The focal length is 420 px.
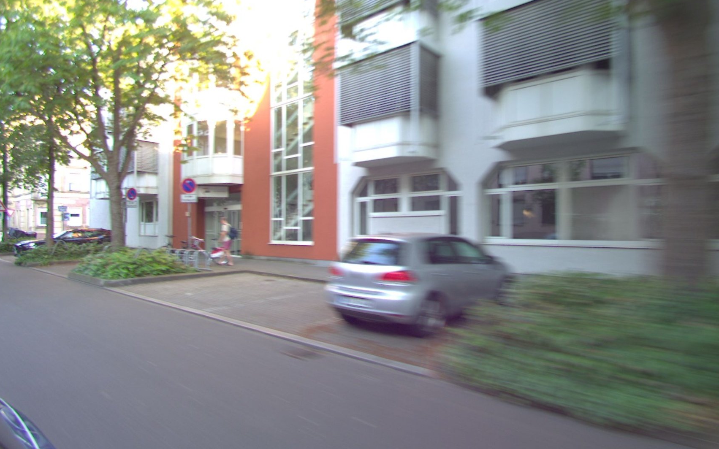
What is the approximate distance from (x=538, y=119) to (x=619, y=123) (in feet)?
5.07

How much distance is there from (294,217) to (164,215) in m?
8.15

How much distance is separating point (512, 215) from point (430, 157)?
11.9 feet

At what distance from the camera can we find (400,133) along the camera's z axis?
11.6 metres

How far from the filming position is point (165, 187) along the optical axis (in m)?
23.8

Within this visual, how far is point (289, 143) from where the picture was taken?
17489 mm

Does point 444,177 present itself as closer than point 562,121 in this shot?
No

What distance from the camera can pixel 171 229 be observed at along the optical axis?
77.6 ft

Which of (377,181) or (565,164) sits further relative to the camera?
(377,181)

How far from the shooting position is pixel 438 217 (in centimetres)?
1234

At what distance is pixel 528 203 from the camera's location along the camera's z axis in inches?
570

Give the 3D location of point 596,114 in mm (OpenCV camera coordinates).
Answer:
(4800, -2165, 8502)

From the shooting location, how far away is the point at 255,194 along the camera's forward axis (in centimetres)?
1847

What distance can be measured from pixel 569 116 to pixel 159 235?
22.2 metres

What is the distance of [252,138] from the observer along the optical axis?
18.6m

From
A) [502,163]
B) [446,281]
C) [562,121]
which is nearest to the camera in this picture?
[446,281]

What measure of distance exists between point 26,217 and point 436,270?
182 ft

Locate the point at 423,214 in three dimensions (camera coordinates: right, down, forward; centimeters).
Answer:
(194, -30, 1274)

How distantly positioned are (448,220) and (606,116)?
490 cm

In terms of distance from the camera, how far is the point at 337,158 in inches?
596

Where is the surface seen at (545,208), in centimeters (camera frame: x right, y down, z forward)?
(701, -59, 1585)

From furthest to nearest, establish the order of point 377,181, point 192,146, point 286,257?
point 192,146 → point 286,257 → point 377,181

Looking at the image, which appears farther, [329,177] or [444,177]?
[329,177]
